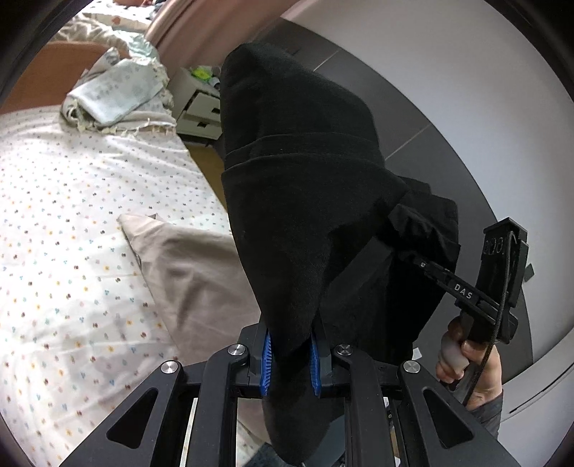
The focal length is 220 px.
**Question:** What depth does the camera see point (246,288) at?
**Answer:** 36.9 cm

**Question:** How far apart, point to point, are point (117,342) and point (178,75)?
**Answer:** 143.0 cm

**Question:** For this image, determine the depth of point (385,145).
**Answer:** 96.2 cm

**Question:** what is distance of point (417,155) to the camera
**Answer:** 90.5 cm

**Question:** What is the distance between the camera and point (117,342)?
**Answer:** 19.8 cm

